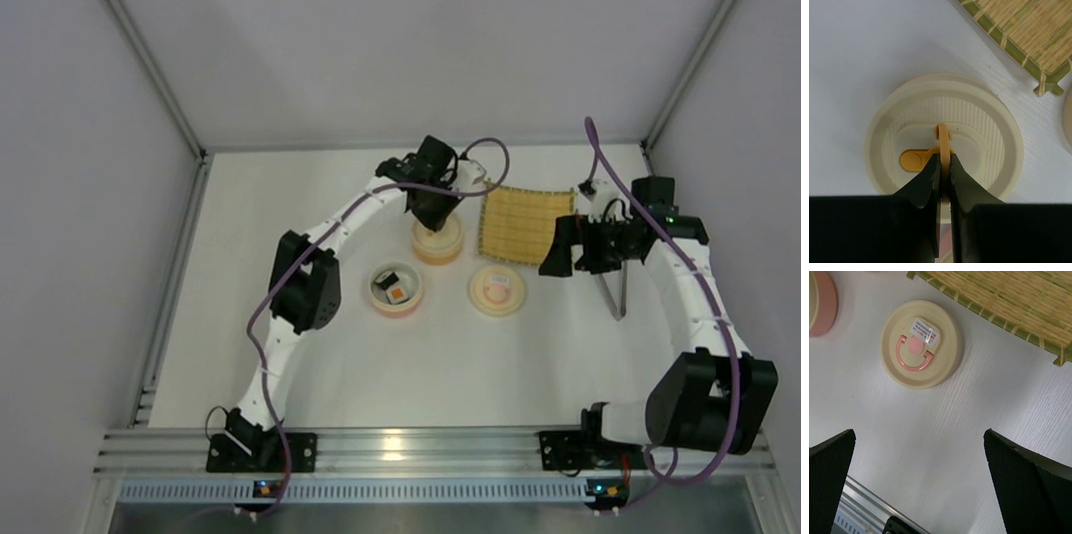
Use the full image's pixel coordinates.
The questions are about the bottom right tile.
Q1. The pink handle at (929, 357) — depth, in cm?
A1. 28

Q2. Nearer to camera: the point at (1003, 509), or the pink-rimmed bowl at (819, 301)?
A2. point at (1003, 509)

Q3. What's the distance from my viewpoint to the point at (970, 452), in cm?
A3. 30

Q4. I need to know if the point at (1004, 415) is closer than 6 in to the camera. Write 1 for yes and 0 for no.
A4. 0

